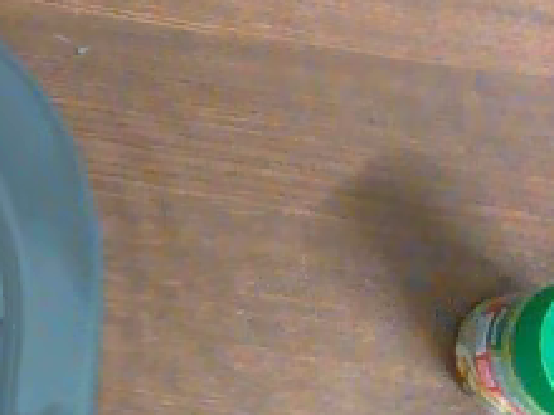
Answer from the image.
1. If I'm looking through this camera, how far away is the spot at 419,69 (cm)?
51.1 centimetres.
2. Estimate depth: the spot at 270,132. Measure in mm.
481 millimetres.
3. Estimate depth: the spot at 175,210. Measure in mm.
About 456 millimetres.
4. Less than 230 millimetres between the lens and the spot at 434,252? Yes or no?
No
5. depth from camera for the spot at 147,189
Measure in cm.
The spot at 147,189 sits about 45.5 centimetres away.
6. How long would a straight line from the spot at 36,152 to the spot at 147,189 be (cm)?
It's about 30.0 centimetres.
